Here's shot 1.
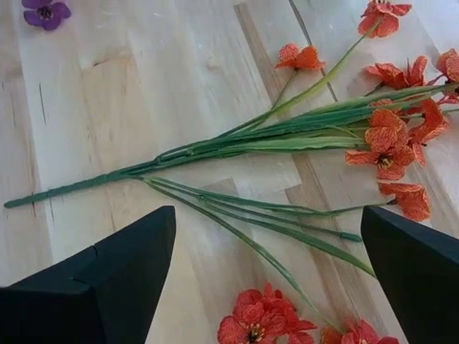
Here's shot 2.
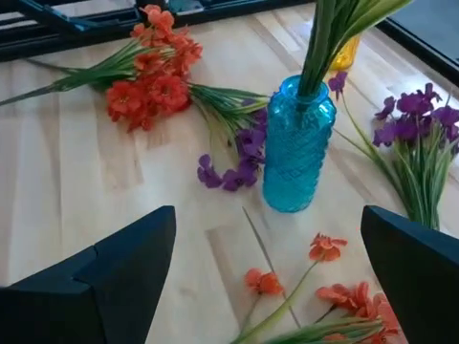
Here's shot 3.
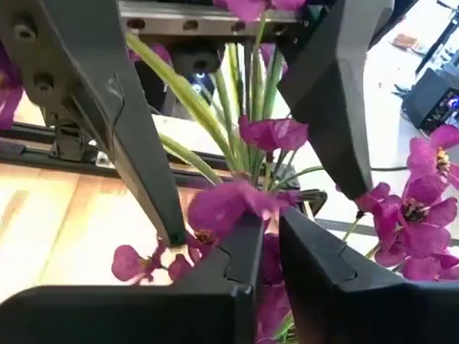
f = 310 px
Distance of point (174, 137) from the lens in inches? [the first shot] 9.0 in
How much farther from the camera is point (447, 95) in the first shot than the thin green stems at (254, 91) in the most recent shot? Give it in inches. 1.8 in
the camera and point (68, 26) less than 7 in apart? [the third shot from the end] no
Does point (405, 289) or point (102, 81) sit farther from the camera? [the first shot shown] point (102, 81)
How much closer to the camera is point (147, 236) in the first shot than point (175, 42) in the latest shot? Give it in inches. 1.7 in
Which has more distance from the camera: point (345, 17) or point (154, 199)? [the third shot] point (345, 17)
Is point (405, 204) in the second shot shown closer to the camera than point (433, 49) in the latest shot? yes
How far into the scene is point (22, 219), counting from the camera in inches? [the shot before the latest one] 12.8 in
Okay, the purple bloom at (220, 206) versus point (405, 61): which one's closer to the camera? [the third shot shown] the purple bloom at (220, 206)
